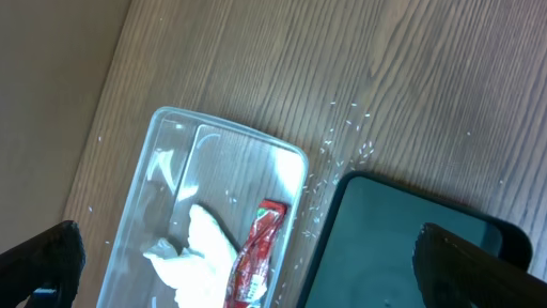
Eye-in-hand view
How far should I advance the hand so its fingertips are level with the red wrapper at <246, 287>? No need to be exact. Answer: 21 centimetres
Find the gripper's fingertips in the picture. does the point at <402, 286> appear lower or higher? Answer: lower
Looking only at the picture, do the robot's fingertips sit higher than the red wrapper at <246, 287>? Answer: yes
